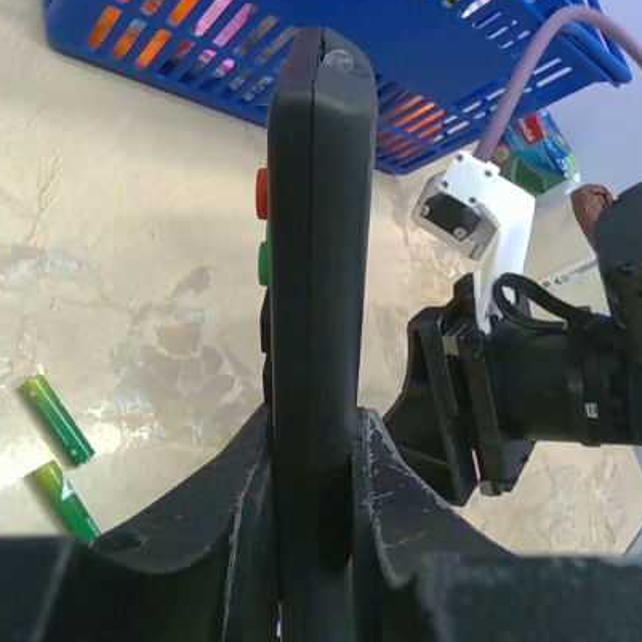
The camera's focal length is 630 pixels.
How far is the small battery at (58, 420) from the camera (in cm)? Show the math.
Real size: about 4.2 cm
Opposite edges: (30, 380), (86, 460)
Size in the image = sqrt((86 - 30)^2 + (460 - 380)^2) = 98 px
Depth = focal length * real size / size in the image = 630 * 4.2 / 98 = 27.0 cm
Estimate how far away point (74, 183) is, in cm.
33.0
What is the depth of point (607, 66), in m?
0.44
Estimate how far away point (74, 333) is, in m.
0.30
